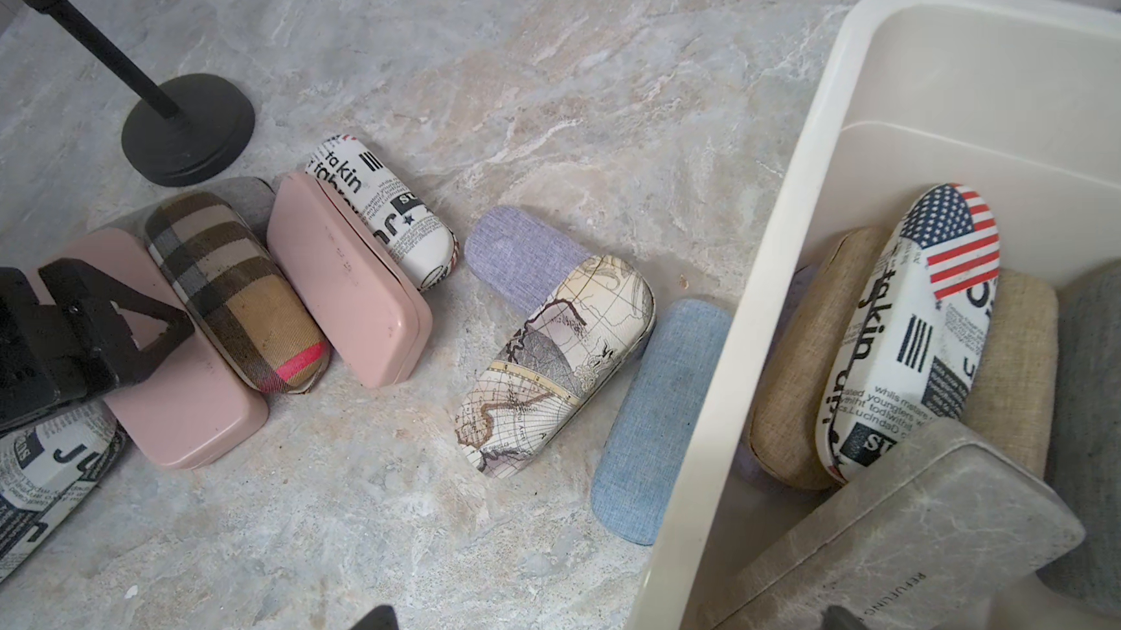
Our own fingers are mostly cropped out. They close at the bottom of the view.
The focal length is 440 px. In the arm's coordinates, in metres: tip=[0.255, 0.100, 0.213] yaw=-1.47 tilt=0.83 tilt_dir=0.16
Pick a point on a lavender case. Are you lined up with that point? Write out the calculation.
Lavender case: at (519, 248)
Where the gripper would land if lowered vertically: (624, 578)
Error right in the image ≈ -0.076 m
Error up in the image ≈ 0.212 m
Image right, in the arm's axes = (cos(yaw), sin(yaw)) = (cos(-1.47), sin(-1.47)) = (0.101, -0.995)
Image up, in the arm's axes = (-sin(yaw), cos(yaw)) = (0.995, 0.101)
Move = error right · image right + error up · image up = -0.076 · (0.101, -0.995) + 0.212 · (0.995, 0.101) = (0.203, 0.097) m
New position = tip + move = (0.255, 0.100) + (0.203, 0.097) = (0.458, 0.197) m
Distance to move = √(0.203² + 0.097²) = 0.225 m
Lined up (within 0.02 m)? 0.225 ≥ 0.02, so no
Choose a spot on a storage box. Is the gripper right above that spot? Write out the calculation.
Storage box: at (739, 342)
Where the gripper would land if lowered vertically: (624, 578)
Error right in the image ≈ 0.041 m
Error up in the image ≈ 0.074 m
Image right, in the arm's axes = (cos(yaw), sin(yaw)) = (cos(-1.47), sin(-1.47)) = (0.101, -0.995)
Image up, in the arm's axes = (-sin(yaw), cos(yaw)) = (0.995, 0.101)
Move = error right · image right + error up · image up = 0.041 · (0.101, -0.995) + 0.074 · (0.995, 0.101) = (0.078, -0.033) m
New position = tip + move = (0.255, 0.100) + (0.078, -0.033) = (0.333, 0.067) m
Distance to move = √(0.078² + (-0.033)²) = 0.085 m
Lined up (within 0.02 m)? 0.085 ≥ 0.02, so no
